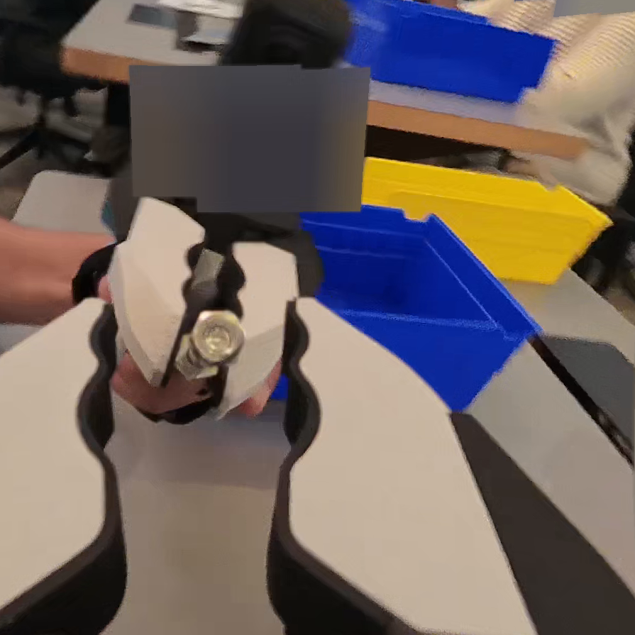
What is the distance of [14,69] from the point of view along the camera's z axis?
1952 mm

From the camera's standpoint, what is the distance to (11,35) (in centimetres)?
190.0

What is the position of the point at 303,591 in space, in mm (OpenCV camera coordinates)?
(-2, 35, 71)

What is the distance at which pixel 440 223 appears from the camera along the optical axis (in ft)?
2.06

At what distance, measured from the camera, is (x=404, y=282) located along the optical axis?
66.9cm

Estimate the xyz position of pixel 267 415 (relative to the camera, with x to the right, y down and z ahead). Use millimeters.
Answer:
(-44, 80, 460)

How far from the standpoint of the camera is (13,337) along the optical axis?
43.8cm

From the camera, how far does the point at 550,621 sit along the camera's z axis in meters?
0.07

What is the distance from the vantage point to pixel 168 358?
15.8 centimetres

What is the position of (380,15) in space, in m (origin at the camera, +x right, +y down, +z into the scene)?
(0.081, -0.448, 0.917)

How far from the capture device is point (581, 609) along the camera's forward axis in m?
0.07

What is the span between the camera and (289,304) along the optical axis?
0.404 ft
